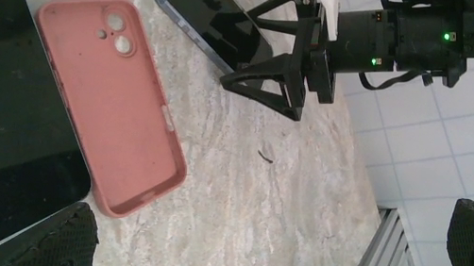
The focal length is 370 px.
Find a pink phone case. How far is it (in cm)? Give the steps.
Location: (112, 107)
Edges: (82, 0), (148, 203)
Size in pixels = sqrt((148 - 82)^2 + (203 - 0)^2) = 213 px
Physical size: about 15.1 cm
Depth = focal length * physical size / size in pixels = 370 * 15.1 / 213 = 26.2 cm
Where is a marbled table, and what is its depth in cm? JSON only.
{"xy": [249, 243], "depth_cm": 34.9}
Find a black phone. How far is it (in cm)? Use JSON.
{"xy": [13, 111], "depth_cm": 20.7}
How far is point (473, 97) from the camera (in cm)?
55.6
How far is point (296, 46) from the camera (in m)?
0.308
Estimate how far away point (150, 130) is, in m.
0.284
